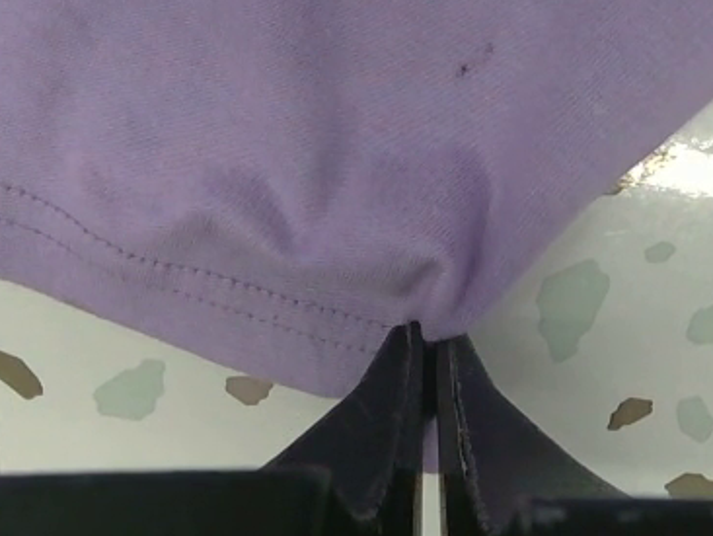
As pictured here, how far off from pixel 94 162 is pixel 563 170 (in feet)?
0.277

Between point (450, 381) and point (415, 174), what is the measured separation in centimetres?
4.0

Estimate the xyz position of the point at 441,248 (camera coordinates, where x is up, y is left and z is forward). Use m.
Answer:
(0.004, -0.015, 0.138)

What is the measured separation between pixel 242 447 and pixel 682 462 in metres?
0.094

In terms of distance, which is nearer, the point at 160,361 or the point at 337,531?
the point at 337,531

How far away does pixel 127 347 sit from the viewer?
6.45 inches

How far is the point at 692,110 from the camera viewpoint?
0.404 ft

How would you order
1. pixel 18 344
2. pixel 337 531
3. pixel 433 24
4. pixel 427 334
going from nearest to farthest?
pixel 337 531 < pixel 433 24 < pixel 427 334 < pixel 18 344

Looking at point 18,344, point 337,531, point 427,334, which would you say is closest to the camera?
point 337,531

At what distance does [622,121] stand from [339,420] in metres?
0.070

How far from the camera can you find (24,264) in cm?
15.6

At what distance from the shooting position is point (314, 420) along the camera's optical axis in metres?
0.165

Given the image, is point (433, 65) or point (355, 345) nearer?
point (433, 65)

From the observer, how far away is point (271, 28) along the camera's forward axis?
5.11 inches

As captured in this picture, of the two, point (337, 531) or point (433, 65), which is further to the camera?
point (433, 65)

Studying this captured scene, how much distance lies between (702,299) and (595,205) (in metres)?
0.028

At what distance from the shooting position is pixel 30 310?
164 millimetres

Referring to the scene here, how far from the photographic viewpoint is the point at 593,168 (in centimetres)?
13.0

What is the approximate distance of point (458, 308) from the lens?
145 mm

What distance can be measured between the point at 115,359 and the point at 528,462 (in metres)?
0.109

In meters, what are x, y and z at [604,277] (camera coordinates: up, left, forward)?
(-0.002, -0.047, 0.140)

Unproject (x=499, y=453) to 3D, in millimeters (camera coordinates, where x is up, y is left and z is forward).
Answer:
(-20, -16, 84)

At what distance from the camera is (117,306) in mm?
158
